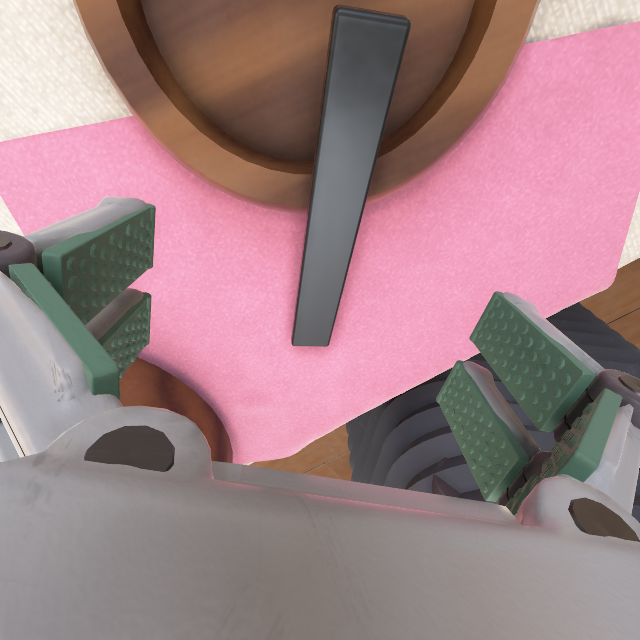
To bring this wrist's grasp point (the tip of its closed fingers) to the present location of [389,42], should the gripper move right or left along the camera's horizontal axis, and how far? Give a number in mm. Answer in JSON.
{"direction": "right", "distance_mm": 23}

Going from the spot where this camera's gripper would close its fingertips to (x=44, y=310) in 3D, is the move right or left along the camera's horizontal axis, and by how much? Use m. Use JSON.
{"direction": "left", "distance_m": 0.040}

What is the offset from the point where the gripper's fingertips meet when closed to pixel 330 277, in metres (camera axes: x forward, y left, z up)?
(0.063, -0.006, 0.021)

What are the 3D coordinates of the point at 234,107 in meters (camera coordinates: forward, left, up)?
(0.163, 0.038, 0.095)

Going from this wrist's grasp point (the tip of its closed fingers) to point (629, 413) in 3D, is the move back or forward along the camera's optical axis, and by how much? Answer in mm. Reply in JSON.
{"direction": "back", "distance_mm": 54}

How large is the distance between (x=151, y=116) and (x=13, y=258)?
0.115 meters

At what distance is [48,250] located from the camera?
0.070 m

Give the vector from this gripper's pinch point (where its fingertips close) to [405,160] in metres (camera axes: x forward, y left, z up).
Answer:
(0.031, -0.038, 0.069)

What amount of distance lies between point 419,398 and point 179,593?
412 millimetres

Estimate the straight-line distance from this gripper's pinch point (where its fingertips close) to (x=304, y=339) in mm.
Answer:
103

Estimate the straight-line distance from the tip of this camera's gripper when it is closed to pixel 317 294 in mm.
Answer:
73

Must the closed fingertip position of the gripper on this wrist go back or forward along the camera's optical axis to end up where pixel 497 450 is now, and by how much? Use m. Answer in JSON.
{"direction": "back", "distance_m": 0.020}

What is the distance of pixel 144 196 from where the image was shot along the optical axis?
195mm

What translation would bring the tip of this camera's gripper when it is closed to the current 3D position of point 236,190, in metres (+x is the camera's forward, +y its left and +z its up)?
(0.036, 0.037, 0.057)

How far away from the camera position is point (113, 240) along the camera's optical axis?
0.087 meters

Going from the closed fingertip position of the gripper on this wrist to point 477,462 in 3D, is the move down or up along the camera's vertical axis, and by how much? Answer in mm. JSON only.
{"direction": "down", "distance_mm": 47}

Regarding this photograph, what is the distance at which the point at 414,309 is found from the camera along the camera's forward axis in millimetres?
234

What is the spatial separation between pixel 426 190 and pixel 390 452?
0.304 meters

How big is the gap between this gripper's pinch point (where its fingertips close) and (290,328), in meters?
0.113

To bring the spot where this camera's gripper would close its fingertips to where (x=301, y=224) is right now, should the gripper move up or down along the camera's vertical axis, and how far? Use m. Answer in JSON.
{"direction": "up", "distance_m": 0.052}
